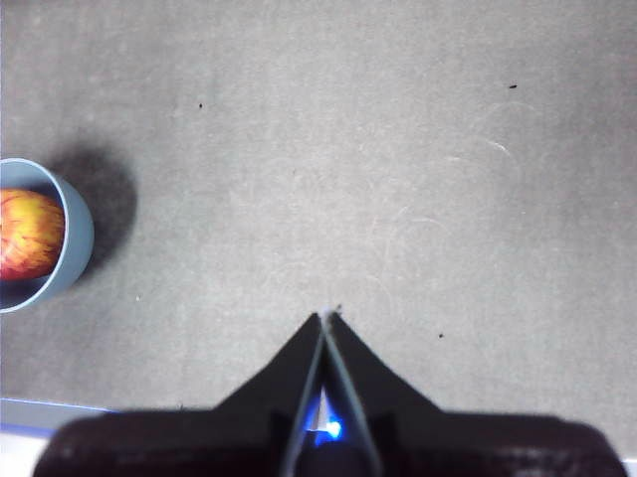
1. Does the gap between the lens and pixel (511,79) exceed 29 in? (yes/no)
No
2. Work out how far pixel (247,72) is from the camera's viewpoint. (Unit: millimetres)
379
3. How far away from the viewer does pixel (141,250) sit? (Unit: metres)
0.382
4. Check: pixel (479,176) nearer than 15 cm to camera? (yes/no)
No
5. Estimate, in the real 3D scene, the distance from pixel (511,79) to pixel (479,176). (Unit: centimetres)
7.4
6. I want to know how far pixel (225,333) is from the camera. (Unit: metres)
0.356
